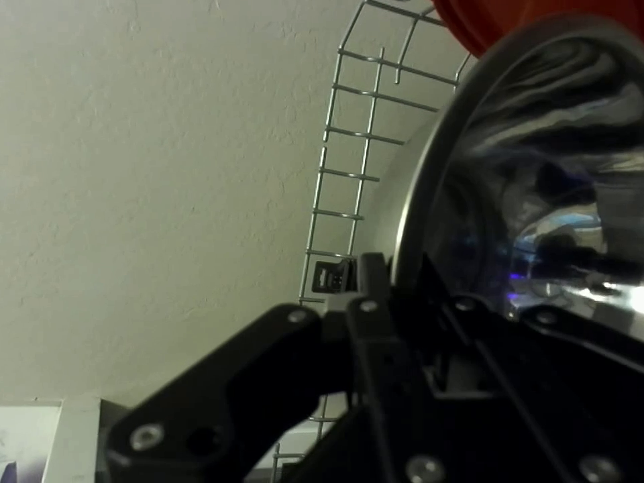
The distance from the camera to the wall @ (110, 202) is 534 mm.
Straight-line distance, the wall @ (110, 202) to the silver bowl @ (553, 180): 458 mm.
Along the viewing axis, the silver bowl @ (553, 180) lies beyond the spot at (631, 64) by 38 mm.
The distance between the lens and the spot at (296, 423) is 122 mm.
